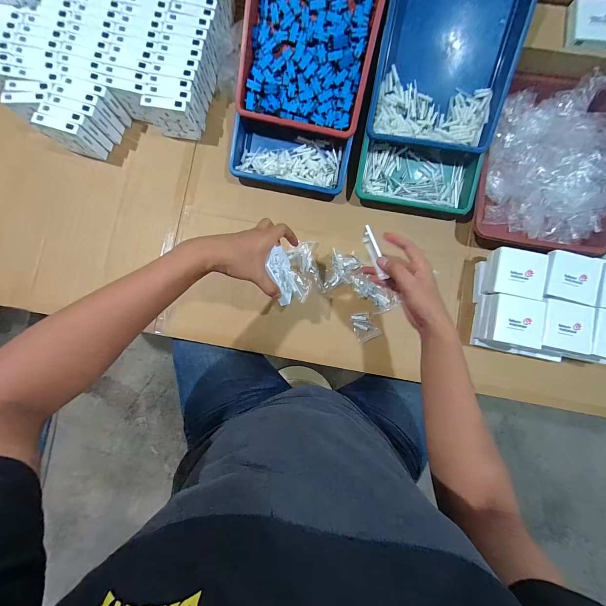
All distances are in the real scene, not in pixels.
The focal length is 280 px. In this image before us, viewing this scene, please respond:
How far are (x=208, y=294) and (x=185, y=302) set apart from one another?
0.052 meters

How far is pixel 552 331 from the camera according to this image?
48.2cm

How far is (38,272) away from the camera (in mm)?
570

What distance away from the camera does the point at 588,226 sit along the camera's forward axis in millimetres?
529

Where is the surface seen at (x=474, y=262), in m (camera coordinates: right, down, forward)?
(0.355, -0.084, 0.577)

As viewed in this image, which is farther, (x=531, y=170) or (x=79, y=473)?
(x=79, y=473)

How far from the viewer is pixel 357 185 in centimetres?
57.3

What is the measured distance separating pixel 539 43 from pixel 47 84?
913 mm

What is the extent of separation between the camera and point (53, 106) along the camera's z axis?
0.520 meters

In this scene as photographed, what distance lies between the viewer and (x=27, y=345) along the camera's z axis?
10.58 inches

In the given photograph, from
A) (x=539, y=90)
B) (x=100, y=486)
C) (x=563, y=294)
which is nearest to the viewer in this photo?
(x=563, y=294)

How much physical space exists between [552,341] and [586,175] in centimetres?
32.0

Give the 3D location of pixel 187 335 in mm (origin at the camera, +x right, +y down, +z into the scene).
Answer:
(-241, 68, 580)

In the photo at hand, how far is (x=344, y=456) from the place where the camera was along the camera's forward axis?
0.309 metres

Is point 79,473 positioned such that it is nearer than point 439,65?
No

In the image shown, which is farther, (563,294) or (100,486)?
(100,486)

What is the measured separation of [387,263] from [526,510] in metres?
1.801

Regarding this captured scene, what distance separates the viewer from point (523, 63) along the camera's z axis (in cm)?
53.1

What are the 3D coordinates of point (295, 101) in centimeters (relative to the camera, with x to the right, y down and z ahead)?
(-1.5, -38.9, 53.6)

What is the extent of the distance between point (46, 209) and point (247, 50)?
51.0 cm

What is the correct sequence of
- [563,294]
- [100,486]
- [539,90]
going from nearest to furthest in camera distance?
[563,294] < [539,90] < [100,486]

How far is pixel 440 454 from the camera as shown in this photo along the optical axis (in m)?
0.391

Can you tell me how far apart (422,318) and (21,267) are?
0.770 m
